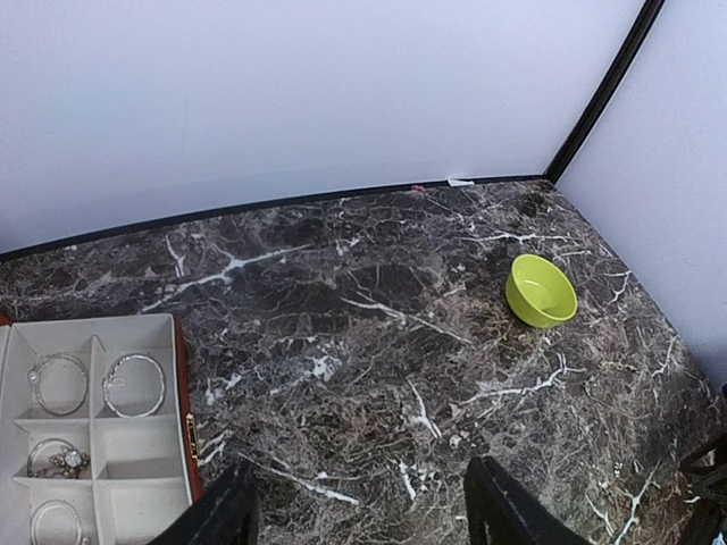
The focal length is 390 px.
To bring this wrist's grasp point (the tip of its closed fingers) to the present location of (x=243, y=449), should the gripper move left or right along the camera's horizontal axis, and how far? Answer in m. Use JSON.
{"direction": "left", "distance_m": 0.102}

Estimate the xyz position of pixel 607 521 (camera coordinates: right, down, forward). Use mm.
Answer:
(305, 298, 335)

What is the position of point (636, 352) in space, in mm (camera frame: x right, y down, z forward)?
(482, 134, 536)

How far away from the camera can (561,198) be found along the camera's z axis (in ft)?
2.624

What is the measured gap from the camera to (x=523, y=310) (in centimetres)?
48.1

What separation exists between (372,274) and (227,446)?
27.3 centimetres

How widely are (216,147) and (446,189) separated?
1.336 ft

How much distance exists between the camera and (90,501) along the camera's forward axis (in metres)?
0.239

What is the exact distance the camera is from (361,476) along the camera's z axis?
12.96 inches

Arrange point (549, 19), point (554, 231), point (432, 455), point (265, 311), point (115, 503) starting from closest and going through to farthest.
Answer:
1. point (115, 503)
2. point (432, 455)
3. point (265, 311)
4. point (549, 19)
5. point (554, 231)

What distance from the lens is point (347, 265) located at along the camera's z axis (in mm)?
493

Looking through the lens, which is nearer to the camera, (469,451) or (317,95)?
(469,451)

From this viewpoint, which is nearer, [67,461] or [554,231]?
[67,461]

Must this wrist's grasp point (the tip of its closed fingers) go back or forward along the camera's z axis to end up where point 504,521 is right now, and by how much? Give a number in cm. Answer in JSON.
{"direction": "back", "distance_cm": 3.0}

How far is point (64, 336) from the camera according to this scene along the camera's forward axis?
29.2 centimetres

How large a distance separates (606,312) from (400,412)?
1.447ft

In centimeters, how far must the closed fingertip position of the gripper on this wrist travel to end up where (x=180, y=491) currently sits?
26.5

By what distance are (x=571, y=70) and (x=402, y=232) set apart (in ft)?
1.646

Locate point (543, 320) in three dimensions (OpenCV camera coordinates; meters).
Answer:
(0.248, 0.061, 0.468)

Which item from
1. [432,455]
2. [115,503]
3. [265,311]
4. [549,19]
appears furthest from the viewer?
[549,19]

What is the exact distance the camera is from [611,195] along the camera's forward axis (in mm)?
772

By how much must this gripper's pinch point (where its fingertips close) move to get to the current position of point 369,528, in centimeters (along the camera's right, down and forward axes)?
(1.1, 17.3, 20.5)

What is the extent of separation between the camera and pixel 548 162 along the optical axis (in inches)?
33.74

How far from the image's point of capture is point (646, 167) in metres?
0.675

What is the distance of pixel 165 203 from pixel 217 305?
173 millimetres

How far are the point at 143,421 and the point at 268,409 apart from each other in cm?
11.8

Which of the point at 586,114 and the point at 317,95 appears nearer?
the point at 317,95
